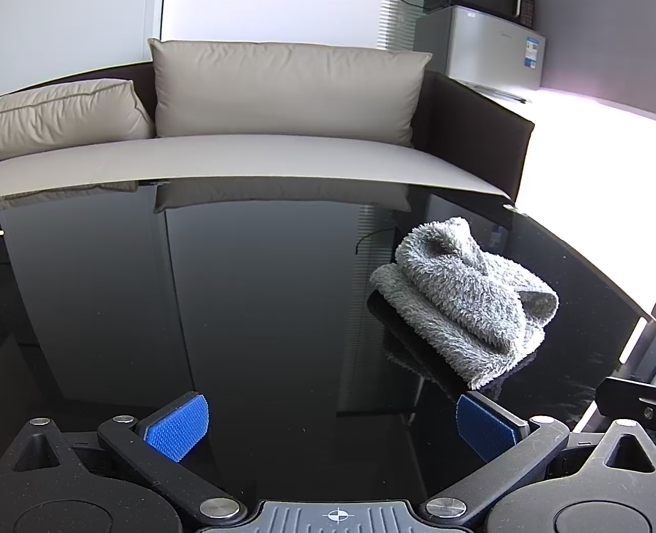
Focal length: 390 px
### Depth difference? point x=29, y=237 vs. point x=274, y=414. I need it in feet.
0.6

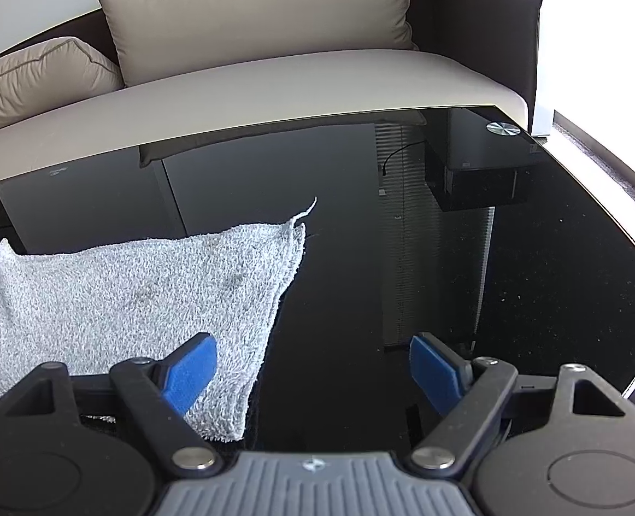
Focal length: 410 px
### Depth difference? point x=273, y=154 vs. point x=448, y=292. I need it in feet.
0.6

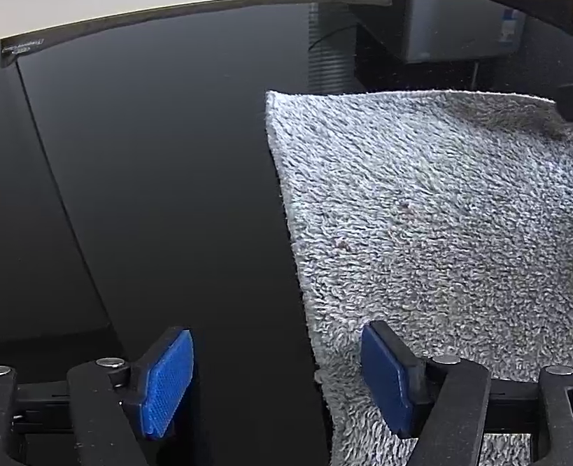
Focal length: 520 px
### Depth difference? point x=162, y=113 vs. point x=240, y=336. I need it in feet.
0.3

